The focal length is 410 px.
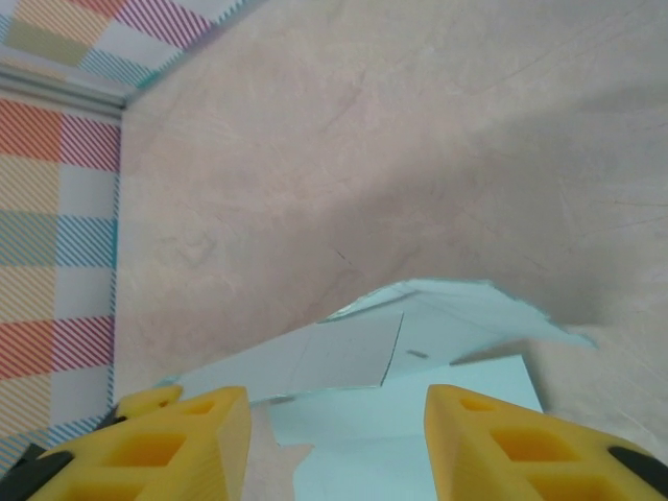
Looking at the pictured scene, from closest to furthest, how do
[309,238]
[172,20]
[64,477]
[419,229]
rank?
1. [64,477]
2. [419,229]
3. [309,238]
4. [172,20]

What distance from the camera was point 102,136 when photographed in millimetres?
735

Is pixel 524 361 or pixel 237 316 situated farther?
pixel 237 316

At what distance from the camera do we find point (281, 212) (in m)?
0.372

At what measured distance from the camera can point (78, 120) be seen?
706mm

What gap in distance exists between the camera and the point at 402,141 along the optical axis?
280 mm

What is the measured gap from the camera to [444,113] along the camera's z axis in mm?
259

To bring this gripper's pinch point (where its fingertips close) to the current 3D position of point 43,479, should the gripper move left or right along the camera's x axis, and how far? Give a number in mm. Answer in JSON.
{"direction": "left", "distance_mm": 41}

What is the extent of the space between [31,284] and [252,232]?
1.561ft

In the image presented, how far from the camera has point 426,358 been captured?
0.815 feet

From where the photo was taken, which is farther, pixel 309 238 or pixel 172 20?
pixel 172 20

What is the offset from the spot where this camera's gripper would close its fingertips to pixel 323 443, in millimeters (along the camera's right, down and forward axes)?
(-6, 116, 231)

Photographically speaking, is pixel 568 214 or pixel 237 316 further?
pixel 237 316

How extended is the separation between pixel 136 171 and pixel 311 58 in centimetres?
40.1

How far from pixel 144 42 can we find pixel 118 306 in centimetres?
40.0

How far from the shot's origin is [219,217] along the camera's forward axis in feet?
1.470

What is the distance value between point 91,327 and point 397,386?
634 mm

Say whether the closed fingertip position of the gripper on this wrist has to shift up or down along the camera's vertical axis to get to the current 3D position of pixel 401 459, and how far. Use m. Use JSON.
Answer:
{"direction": "down", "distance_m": 0.103}

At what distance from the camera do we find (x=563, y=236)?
0.208 m

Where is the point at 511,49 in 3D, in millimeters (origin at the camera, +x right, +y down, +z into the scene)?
(103, -114, 229)

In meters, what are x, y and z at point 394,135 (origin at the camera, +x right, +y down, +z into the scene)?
(0.045, -0.081, 0.286)

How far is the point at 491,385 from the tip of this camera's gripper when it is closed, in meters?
0.167

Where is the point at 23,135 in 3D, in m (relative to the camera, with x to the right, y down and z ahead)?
(-0.489, -0.187, 0.649)

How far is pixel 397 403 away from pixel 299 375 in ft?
0.399

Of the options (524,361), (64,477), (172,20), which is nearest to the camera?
(64,477)

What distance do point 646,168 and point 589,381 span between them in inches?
4.05

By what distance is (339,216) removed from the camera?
1.050 ft
